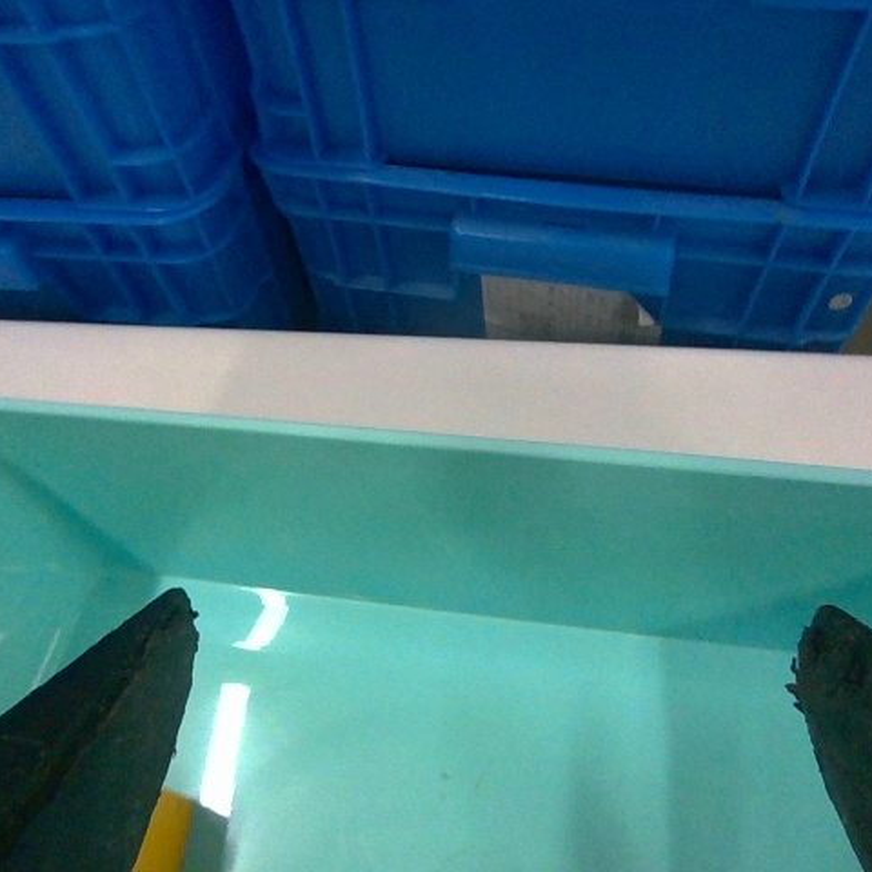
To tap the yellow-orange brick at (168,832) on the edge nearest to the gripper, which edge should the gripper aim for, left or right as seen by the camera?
Right.
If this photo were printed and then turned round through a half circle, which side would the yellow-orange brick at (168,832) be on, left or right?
Right.
